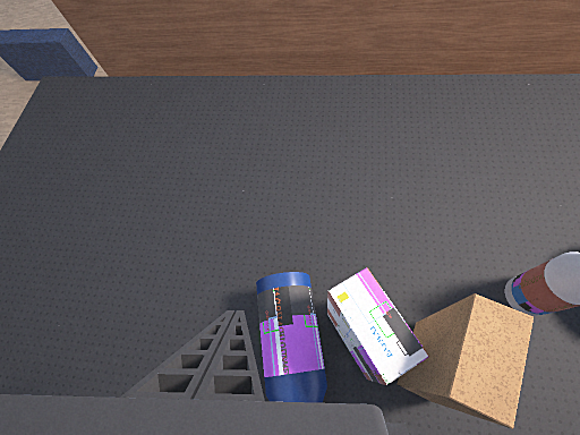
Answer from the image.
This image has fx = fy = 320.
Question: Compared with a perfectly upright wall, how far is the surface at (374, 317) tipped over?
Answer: 90°

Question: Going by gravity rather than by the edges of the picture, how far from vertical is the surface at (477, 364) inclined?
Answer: 90°

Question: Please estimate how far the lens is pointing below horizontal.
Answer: 65°

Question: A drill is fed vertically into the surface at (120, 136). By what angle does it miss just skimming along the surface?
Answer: 90°

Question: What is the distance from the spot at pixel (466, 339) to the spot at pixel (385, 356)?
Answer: 59 mm

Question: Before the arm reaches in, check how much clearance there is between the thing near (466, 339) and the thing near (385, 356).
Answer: 8 mm

